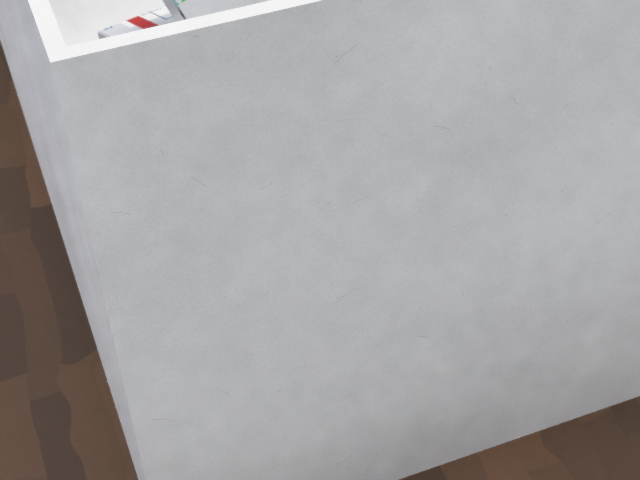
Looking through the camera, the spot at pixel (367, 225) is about 31.8 cm away.
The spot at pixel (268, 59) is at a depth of 26.4 cm.
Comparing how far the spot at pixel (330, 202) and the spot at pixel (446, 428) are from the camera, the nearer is the spot at pixel (330, 202).
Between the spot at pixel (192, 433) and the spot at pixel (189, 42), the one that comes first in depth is the spot at pixel (189, 42).
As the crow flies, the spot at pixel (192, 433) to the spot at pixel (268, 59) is 14.1 cm.
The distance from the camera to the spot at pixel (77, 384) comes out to 45.6 cm.
